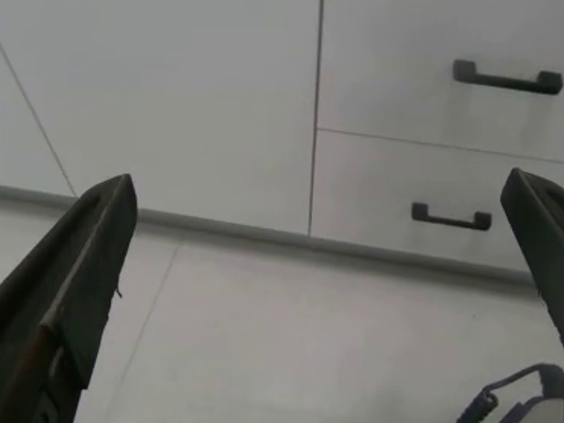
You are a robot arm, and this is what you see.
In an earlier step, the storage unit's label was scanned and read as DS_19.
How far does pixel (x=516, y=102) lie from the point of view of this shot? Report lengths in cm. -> around 53.0 cm
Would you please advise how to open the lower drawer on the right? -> Please grip its dark handle securely and pull it straight out slowly.
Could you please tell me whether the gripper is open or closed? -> It is open.
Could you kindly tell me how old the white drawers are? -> Sorry, I can't tell from the photo.
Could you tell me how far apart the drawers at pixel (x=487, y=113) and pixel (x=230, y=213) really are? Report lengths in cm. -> around 39.7 cm
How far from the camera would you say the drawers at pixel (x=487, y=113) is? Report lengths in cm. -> around 54.8 cm
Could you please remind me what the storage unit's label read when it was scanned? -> The label read DS_19.
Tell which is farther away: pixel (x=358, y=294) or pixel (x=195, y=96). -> pixel (x=358, y=294)
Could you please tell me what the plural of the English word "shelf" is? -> The plural of "shelf" is "shelves".
